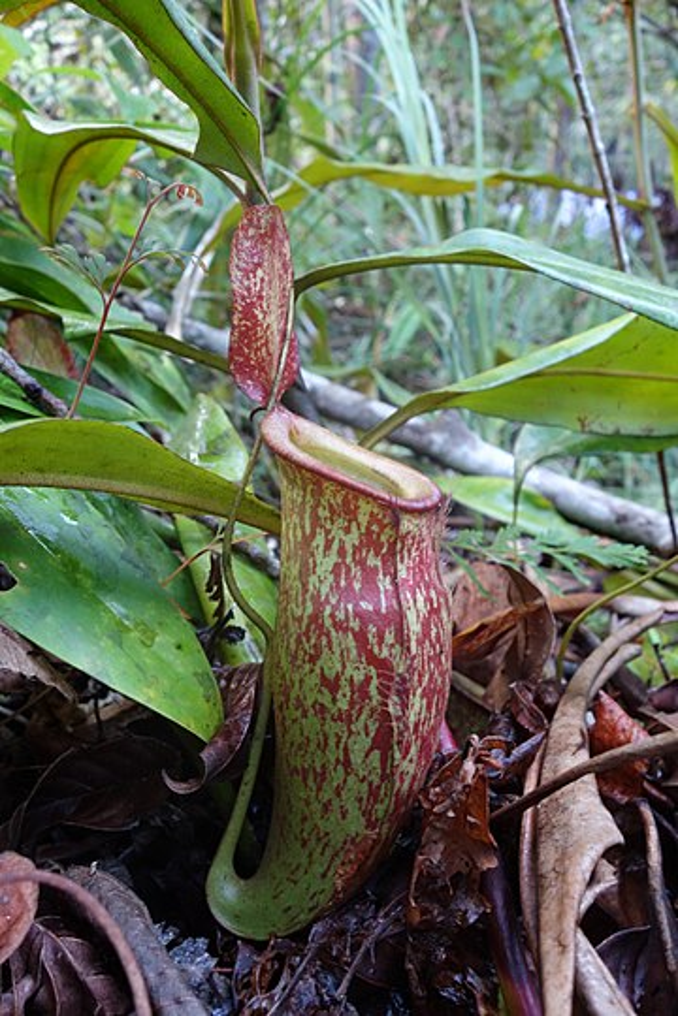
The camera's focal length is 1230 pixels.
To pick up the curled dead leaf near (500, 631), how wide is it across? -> 0.036 m.
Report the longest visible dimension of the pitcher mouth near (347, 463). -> 0.057 m.
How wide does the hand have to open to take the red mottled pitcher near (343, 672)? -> 0.051 m.
